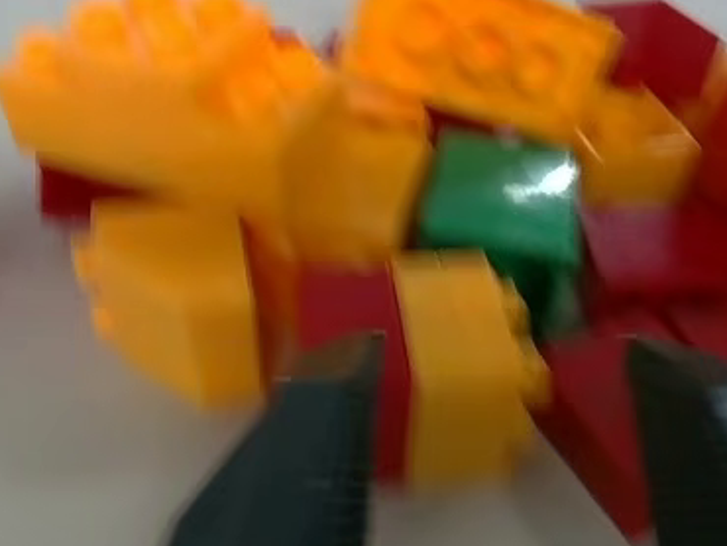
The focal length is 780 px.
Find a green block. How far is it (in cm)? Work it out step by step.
Pixel: (502, 195)
Edge pixels: (421, 208), (581, 249)
Apparent size = √((581 - 421)² + (249 - 208)²) = 165 px
True size ≈ 3.3 cm
Depth = focal length · true size / apparent size = 780 · 3.3 / 165 = 15.6 cm
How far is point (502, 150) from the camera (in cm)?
17.0
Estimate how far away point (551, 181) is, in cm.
16.5
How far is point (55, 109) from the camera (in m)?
0.15
